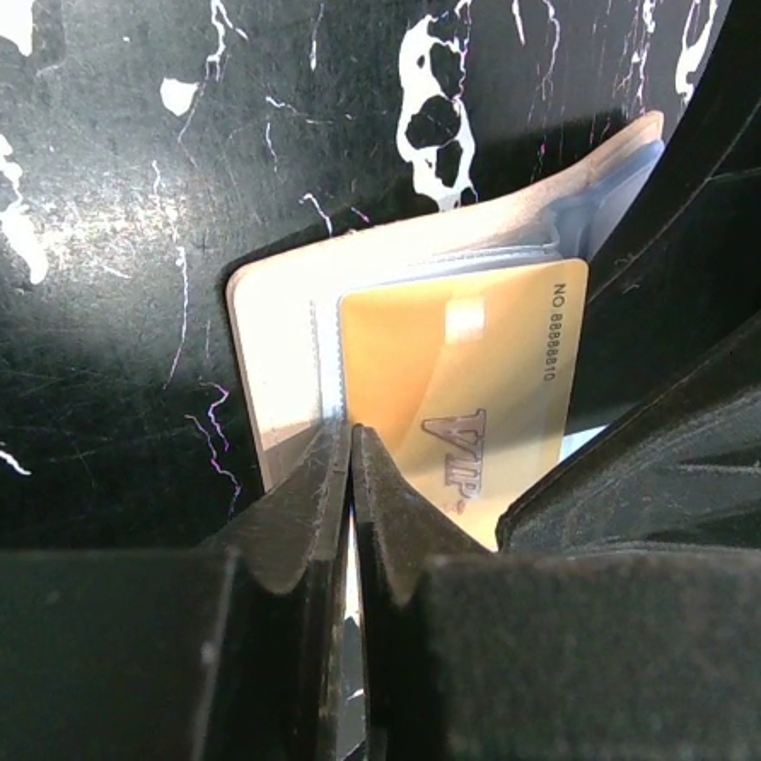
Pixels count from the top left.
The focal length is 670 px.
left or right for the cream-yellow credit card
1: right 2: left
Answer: 1
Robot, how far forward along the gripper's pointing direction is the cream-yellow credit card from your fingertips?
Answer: 1 centimetre
